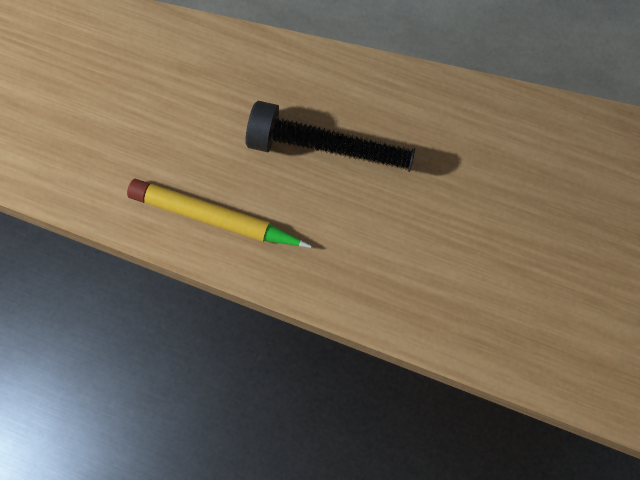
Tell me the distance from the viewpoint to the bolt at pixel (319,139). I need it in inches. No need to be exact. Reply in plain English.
Roughly 24 inches.

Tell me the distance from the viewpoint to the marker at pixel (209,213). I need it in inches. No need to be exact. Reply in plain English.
Roughly 24 inches.

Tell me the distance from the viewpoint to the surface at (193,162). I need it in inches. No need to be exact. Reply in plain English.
Roughly 25 inches.

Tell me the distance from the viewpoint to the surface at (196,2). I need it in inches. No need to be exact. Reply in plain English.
Roughly 26 inches.

